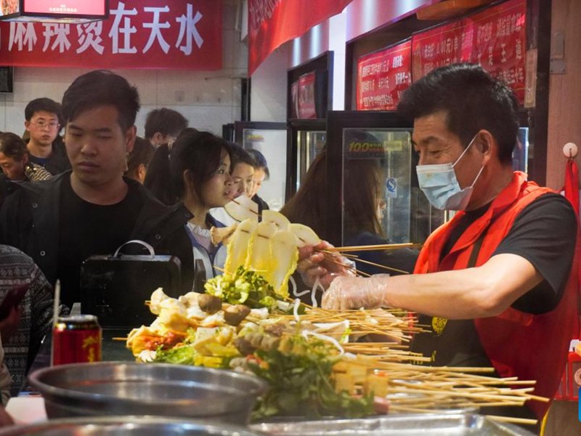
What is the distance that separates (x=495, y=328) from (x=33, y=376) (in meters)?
1.67

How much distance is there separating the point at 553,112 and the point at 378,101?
239 cm

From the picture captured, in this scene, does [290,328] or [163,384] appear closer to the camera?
[163,384]

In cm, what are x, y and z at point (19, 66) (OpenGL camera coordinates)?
(-253, 142, -841)

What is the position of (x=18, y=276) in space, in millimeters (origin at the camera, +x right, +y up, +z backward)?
(-1206, -259, -3986)

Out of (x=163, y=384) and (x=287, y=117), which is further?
(x=287, y=117)

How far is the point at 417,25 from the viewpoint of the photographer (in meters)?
6.18

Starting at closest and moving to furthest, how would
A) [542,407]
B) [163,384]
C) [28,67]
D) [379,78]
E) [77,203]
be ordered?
[163,384]
[542,407]
[77,203]
[379,78]
[28,67]

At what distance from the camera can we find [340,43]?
7386 millimetres

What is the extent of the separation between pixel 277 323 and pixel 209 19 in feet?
20.3

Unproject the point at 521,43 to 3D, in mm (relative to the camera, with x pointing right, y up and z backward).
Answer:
(1053, 792, -4060)

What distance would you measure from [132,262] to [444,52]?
2.29m

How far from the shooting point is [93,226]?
461 cm

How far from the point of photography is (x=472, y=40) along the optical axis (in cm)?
459

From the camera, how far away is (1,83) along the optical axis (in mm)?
8978

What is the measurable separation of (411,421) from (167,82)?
729 cm

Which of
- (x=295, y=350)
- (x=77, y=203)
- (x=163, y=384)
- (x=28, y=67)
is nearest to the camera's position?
(x=163, y=384)

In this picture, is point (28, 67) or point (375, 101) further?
point (28, 67)

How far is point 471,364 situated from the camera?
262cm

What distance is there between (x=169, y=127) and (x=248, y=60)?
2943mm

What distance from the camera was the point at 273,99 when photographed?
30.3 ft

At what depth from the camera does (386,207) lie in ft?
15.3

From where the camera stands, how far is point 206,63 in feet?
27.1
